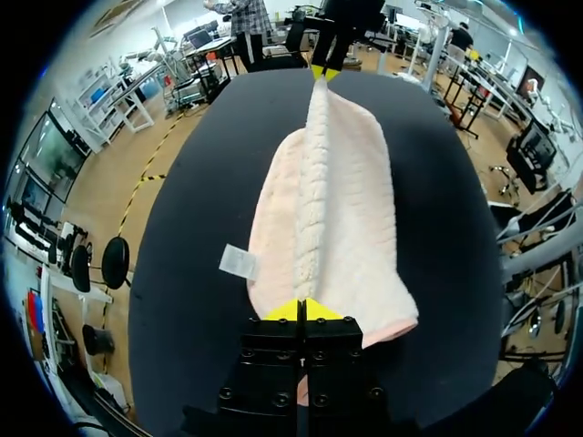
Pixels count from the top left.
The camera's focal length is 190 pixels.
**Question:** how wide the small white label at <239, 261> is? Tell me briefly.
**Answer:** 1.4in

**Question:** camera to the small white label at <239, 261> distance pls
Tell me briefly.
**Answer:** Looks like 9.3in.

